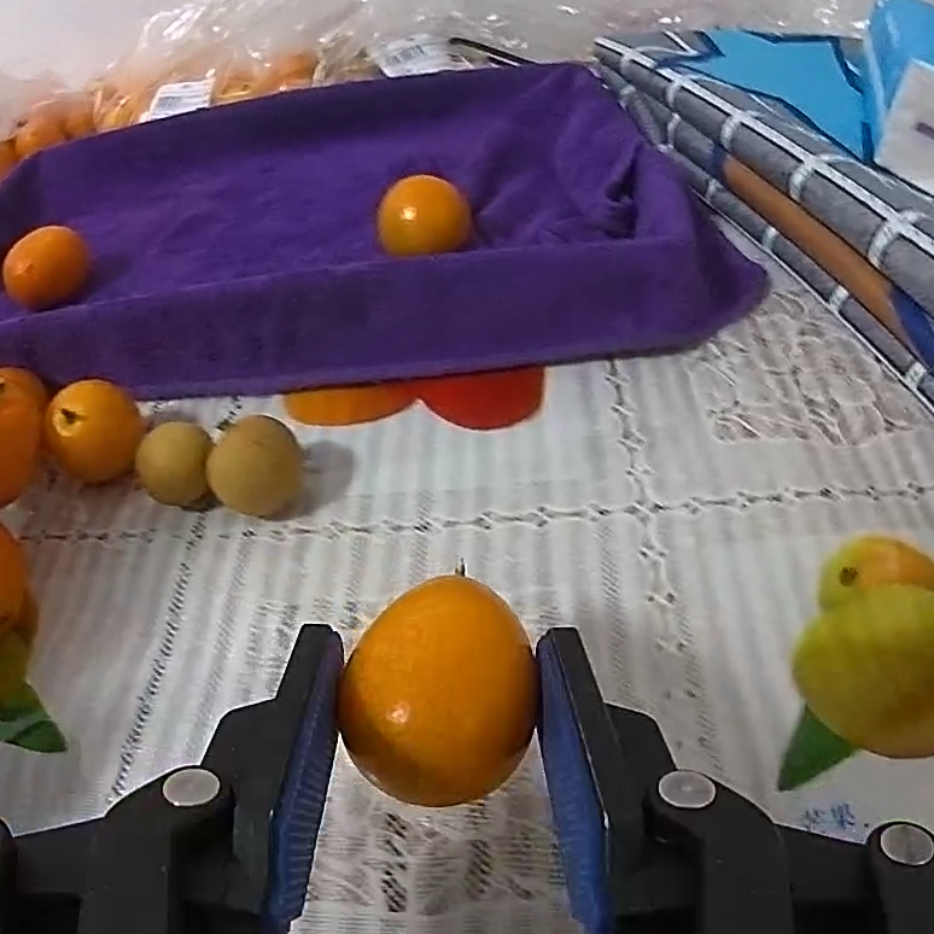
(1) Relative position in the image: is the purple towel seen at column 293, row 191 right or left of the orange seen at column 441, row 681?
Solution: left
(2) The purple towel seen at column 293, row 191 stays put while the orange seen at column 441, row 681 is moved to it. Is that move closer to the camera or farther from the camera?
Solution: farther
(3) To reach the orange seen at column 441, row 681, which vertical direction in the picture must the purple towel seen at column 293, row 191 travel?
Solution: down
